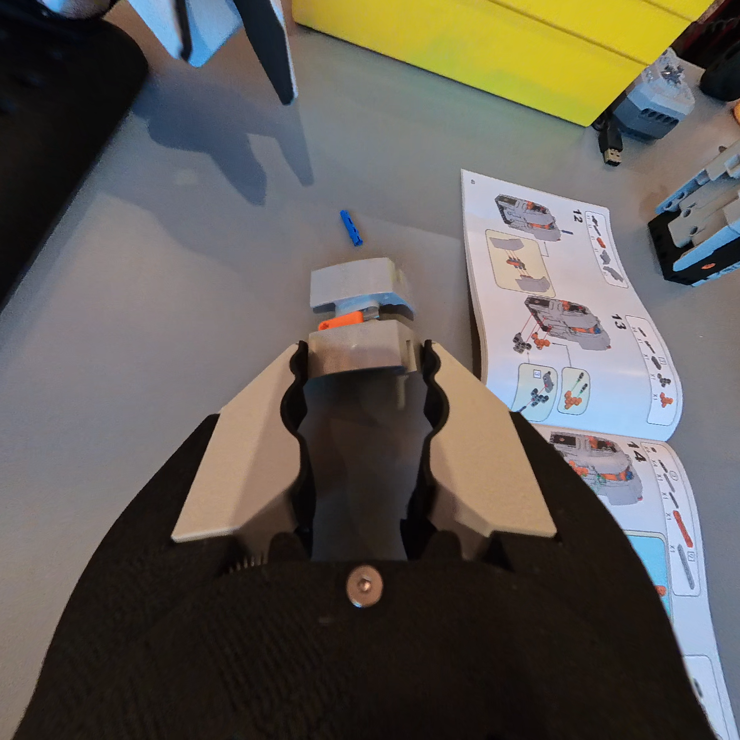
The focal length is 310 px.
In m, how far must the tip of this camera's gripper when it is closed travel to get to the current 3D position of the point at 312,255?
0.063

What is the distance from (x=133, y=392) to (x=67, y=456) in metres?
0.031

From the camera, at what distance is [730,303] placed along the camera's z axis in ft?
0.808

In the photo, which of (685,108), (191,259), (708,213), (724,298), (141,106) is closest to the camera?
(191,259)

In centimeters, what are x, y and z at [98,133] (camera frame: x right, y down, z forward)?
(-14.1, -12.3, 16.2)

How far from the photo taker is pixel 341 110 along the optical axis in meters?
0.219

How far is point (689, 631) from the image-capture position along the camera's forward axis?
14.9 centimetres

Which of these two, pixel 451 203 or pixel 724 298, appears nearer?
pixel 451 203

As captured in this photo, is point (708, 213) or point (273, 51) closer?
point (273, 51)

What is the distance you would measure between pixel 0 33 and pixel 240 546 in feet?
0.875

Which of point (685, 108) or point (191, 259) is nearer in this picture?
point (191, 259)

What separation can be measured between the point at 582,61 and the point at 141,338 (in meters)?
0.358

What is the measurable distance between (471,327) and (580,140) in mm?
236

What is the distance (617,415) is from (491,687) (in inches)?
7.14

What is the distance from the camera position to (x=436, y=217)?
206 millimetres

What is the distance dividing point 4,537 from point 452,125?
340mm

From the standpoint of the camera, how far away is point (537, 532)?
0.062 meters

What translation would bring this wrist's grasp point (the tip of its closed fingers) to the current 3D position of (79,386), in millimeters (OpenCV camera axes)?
(-119, 20, -25)

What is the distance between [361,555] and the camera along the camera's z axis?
132mm

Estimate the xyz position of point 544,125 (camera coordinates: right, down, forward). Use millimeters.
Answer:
(151, -212, 269)

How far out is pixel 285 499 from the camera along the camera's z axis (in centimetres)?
6.8

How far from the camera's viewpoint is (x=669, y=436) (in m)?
0.182

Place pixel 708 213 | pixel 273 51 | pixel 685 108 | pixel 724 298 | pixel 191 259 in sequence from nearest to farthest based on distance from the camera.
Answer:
pixel 273 51 < pixel 191 259 < pixel 708 213 < pixel 724 298 < pixel 685 108

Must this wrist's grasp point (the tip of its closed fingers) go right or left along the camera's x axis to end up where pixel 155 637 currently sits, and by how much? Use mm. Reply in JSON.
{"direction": "left", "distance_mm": 29}

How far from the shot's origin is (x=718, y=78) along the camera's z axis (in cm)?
34.7

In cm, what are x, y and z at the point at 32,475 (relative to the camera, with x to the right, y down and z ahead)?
(-12.6, 3.9, 11.6)

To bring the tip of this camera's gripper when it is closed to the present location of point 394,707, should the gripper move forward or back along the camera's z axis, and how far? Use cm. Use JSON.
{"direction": "back", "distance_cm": 11.4}
